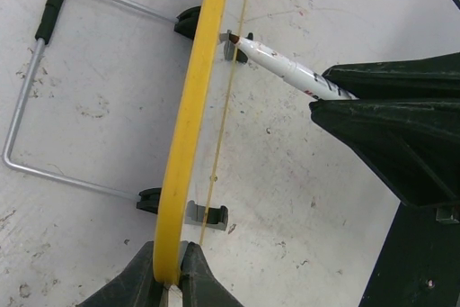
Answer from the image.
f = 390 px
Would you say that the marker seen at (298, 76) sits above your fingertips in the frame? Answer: Yes
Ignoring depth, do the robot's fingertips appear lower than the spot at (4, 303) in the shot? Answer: No
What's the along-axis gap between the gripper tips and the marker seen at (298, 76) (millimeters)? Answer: 75 mm
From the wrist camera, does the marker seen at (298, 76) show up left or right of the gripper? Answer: Right
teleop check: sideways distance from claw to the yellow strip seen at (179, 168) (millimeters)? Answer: 4 mm to the right
